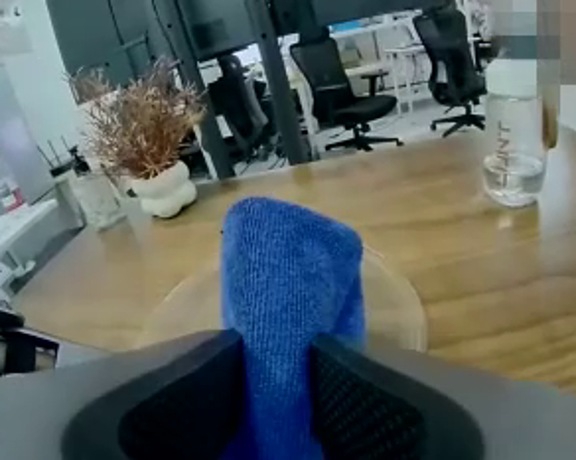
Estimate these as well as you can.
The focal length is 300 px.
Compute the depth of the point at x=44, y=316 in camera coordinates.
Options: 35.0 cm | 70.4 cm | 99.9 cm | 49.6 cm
35.0 cm
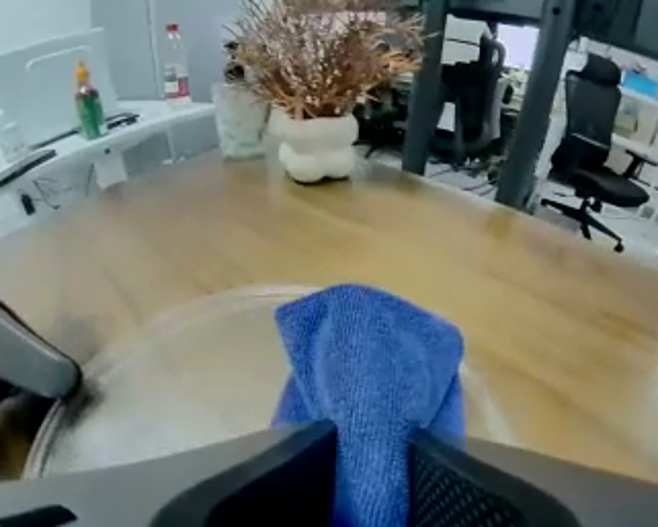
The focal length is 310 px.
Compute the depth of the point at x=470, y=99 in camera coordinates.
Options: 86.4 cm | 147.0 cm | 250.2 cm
147.0 cm
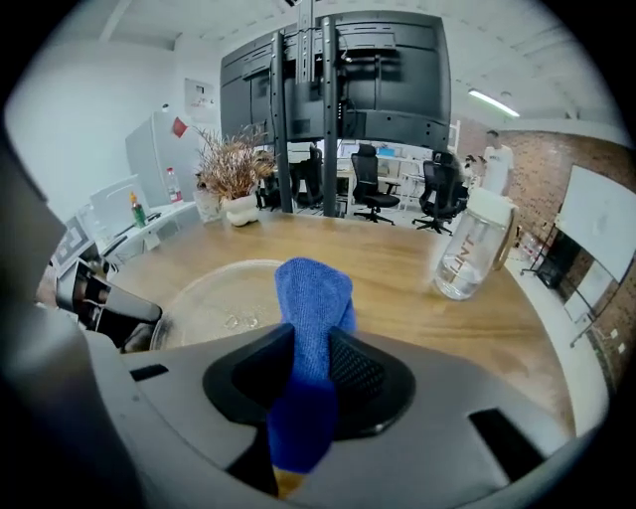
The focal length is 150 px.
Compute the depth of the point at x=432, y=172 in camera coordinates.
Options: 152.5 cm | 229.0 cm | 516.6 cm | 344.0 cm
152.5 cm
